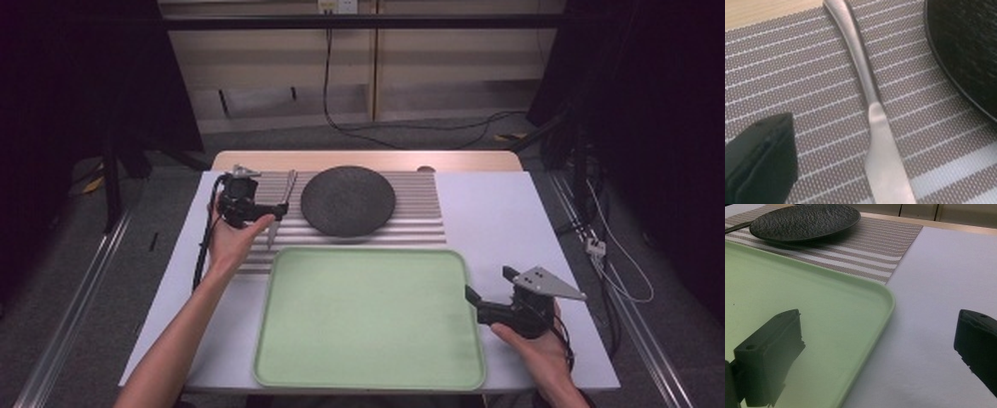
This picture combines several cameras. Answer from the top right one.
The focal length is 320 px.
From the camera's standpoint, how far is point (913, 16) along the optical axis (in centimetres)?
23.3

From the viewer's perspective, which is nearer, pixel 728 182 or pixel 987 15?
pixel 728 182

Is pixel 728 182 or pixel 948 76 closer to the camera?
pixel 728 182

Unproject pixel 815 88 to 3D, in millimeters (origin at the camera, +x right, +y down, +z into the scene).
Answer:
(-28, -9, 203)

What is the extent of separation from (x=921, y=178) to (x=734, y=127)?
0.112 metres

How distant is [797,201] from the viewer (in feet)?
0.535

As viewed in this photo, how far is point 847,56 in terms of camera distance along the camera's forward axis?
216mm

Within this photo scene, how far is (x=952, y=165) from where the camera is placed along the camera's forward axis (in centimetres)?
16.8

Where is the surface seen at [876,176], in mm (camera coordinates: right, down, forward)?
(9, 40, 167)

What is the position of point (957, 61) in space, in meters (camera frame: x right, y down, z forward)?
(0.057, -0.024, 0.182)

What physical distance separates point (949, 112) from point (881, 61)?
2.26 inches

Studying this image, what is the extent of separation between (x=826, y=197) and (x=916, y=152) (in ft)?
0.178

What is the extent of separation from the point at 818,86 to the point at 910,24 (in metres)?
0.083

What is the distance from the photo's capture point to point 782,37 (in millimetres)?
228

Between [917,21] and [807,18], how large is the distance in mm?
81

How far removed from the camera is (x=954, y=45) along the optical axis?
19.1cm

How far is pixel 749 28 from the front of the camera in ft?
0.769

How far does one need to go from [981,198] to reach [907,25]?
13.0 cm

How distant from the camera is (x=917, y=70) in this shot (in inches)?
8.11

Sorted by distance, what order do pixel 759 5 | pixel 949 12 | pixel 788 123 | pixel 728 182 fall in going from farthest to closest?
pixel 759 5
pixel 949 12
pixel 788 123
pixel 728 182

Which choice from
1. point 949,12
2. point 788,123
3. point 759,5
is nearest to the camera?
point 788,123

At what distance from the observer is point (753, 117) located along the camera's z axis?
0.193 metres

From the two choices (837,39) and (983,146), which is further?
(837,39)
